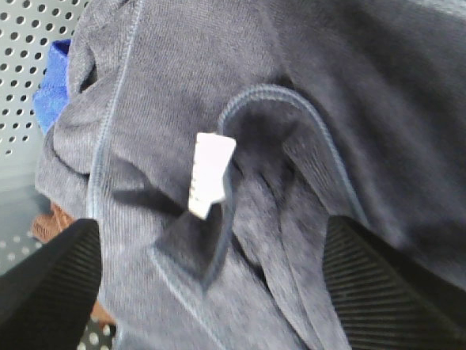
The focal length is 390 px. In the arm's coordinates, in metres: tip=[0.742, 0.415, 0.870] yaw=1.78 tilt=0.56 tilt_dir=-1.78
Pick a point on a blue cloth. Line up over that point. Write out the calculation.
Blue cloth: pixel (54, 85)
Where the gripper would land: (280, 195)
Error right in the picture ≈ -0.158 m
Error up in the picture ≈ 0.046 m
Picture right, in the arm's axes = (cos(yaw), sin(yaw)) = (cos(1.78), sin(1.78)) = (-0.208, 0.978)
Picture up, in the arm's axes = (-sin(yaw), cos(yaw)) = (-0.978, -0.208)
Move = error right × picture right + error up × picture up = -0.158 × (-0.208, 0.978) + 0.046 × (-0.978, -0.208) = (-0.012, -0.164) m
Target = tip + move = (0.742, 0.415) + (-0.012, -0.164) = (0.730, 0.251) m
Length of the move = √((-0.012)² + (-0.164)²) = 0.164 m
Lined up already (within 0.02 m)? 0.164 ≥ 0.02, so no
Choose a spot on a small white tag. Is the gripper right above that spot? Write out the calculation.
Small white tag: pixel (210, 171)
Where the gripper would land: (280, 195)
Error right in the picture ≈ -0.007 m
Error up in the picture ≈ 0.020 m
Picture right, in the arm's axes = (cos(yaw), sin(yaw)) = (cos(1.78), sin(1.78)) = (-0.208, 0.978)
Picture up, in the arm's axes = (-sin(yaw), cos(yaw)) = (-0.978, -0.208)
Move = error right × picture right + error up × picture up = -0.007 × (-0.208, 0.978) + 0.020 × (-0.978, -0.208) = (-0.018, -0.011) m
Target = tip + move = (0.742, 0.415) + (-0.018, -0.011) = (0.724, 0.404) m
Length of the move = √((-0.018)² + (-0.011)²) = 0.021 m
Lined up (within 0.02 m)? 0.021 ≥ 0.02, so no
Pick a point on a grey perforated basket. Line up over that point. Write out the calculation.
Grey perforated basket: pixel (7, 65)
Where the gripper would land: (280, 195)
Error right in the picture ≈ -0.172 m
Error up in the picture ≈ 0.058 m
Picture right, in the arm's axes = (cos(yaw), sin(yaw)) = (cos(1.78), sin(1.78)) = (-0.208, 0.978)
Picture up, in the arm's axes = (-sin(yaw), cos(yaw)) = (-0.978, -0.208)
Move = error right × picture right + error up × picture up = -0.172 × (-0.208, 0.978) + 0.058 × (-0.978, -0.208) = (-0.021, -0.180) m
Target = tip + move = (0.742, 0.415) + (-0.021, -0.180) = (0.721, 0.235) m
Length of the move = √((-0.021)² + (-0.180)²) = 0.181 m
Lined up already (within 0.02 m)? 0.181 ≥ 0.02, so no
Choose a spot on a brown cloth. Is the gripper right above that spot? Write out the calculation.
Brown cloth: pixel (51, 224)
Where the gripper would land: (280, 195)
Error right in the picture ≈ -0.139 m
Error up in the picture ≈ -0.037 m
Picture right, in the arm's axes = (cos(yaw), sin(yaw)) = (cos(1.78), sin(1.78)) = (-0.208, 0.978)
Picture up, in the arm's axes = (-sin(yaw), cos(yaw)) = (-0.978, -0.208)
Move = error right × picture right + error up × picture up = -0.139 × (-0.208, 0.978) + (-0.037) × (-0.978, -0.208) = (0.065, -0.128) m
Target = tip + move = (0.742, 0.415) + (0.065, -0.128) = (0.807, 0.287) m
Length of the move = √(0.065² + (-0.128)²) = 0.144 m
Lined up (within 0.02 m)? 0.144 ≥ 0.02, so no
